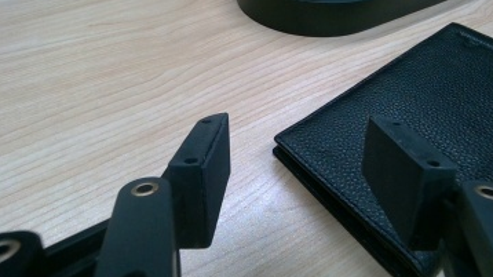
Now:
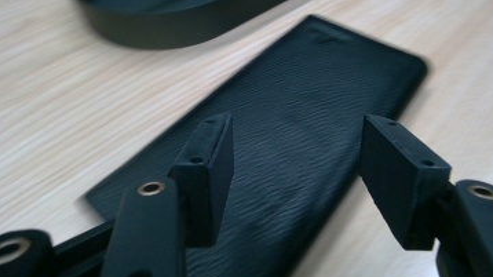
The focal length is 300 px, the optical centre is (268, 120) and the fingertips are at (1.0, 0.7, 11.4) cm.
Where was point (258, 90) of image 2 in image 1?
[413, 79]
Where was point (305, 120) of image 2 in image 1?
[458, 114]
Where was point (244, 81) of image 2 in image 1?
[395, 71]
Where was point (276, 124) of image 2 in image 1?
[430, 114]
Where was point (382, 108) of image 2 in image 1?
out of view
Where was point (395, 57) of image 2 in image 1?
out of view
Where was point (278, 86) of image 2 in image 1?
[431, 78]
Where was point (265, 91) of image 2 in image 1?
[419, 81]
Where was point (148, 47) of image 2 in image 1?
[296, 32]
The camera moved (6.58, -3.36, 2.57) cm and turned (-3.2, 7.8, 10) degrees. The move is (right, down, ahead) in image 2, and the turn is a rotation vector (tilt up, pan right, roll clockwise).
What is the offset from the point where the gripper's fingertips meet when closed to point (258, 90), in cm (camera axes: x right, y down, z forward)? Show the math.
Match in image 1: (413, 79)
Lens distortion: small
Without the rotation = (413, 79) rotated by (3.2, -7.8, -10) degrees = (357, 44)
Disparity in x = 357 - 258 = 99 px
Pixels from centre = 357 - 268 = 89 px
Depth = (focal length * move right - pixels from centre * move ahead) / disparity = (300 * 6.58 - 89 * 2.57) / 99 = (1974 - 228.73) / 99 = 1745.27 / 99 = 17.6 cm
Right of the camera = (x - centre x) * depth / focal length = (258 - 268) * 17.6 / 300 = -0.6 cm
Down from the camera = (y - centre y) * depth / focal length = (90 - 120) * 17.6 / 300 = -1.8 cm
Offset = (right, down, depth) - fingertips = (-0.6, -1.8, 17.6) - (1.0, 0.7, 11.4) = (-1.6, -2.5, 6.2) cm
Between the fingers? no
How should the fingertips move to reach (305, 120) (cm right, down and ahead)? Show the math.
Match in image 1: (458, 114)
Lens distortion: small
Without the rotation = (458, 114) rotated by (3.2, -7.8, -10) degrees = (401, 71)
Disparity in x = 401 - 305 = 96 px
Pixels from centre = 401 - 268 = 133 px
Depth = (focal length * move right - pixels from centre * move ahead) / disparity = (300 * 6.58 - 133 * 2.57) / 96 = (1974 - 341.81) / 96 = 1632.19 / 96 = 17.0 cm
Right of the camera = (x - centre x) * depth / focal length = (305 - 268) * 17.0 / 300 = 2.1 cm
Down from the camera = (y - centre y) * depth / focal length = (120 - 120) * 17.0 / 300 = 0.0 cm
Offset = (right, down, depth) - fingertips = (2.1, 0.0, 17.0) - (1.0, 0.7, 11.4) = (1.1, -0.7, 5.6) cm
Between the fingers? no
